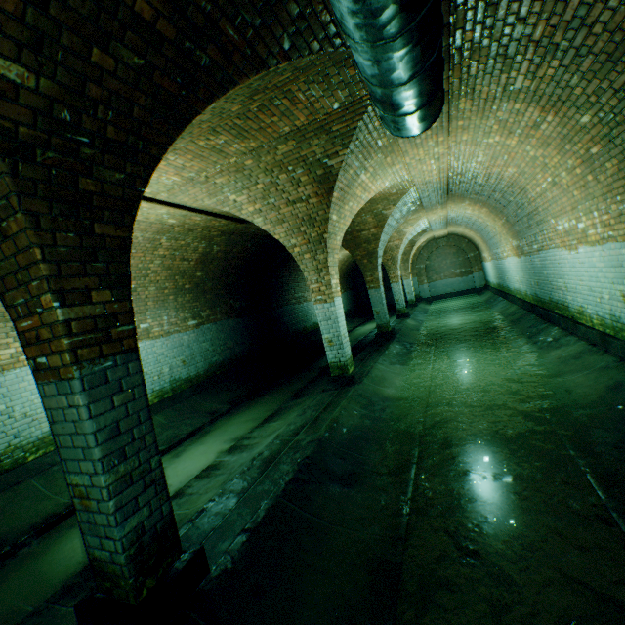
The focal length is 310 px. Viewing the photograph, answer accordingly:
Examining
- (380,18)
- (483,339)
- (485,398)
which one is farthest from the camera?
(483,339)

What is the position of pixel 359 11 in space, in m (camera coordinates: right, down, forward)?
(0.26, -1.62, 1.68)

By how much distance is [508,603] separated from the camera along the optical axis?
2260mm

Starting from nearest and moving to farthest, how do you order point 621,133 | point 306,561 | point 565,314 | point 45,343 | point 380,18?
point 380,18 → point 45,343 → point 306,561 → point 621,133 → point 565,314

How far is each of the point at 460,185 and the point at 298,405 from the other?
780cm

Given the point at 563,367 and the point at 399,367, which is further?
the point at 399,367

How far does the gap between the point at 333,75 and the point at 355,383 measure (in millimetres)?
5209

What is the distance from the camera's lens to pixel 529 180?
6625 millimetres

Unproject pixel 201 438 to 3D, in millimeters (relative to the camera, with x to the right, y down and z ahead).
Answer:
(-2398, 2736, 6762)

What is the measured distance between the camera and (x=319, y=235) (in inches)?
244

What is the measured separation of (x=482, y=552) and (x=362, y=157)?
18.2 ft

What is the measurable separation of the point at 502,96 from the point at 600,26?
1.62m

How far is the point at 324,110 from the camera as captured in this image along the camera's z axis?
13.7 ft

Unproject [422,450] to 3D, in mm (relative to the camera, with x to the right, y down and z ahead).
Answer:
(1564, 1967, 4449)

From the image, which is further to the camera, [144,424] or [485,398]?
[485,398]

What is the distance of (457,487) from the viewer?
355cm

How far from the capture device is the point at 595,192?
4.78 m

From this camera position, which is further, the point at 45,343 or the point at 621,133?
the point at 621,133

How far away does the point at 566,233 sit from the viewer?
6.31m

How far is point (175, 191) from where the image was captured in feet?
18.3

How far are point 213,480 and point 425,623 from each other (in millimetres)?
3220

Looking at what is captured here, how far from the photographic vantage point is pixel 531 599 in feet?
7.39

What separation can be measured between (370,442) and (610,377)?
3.73 m
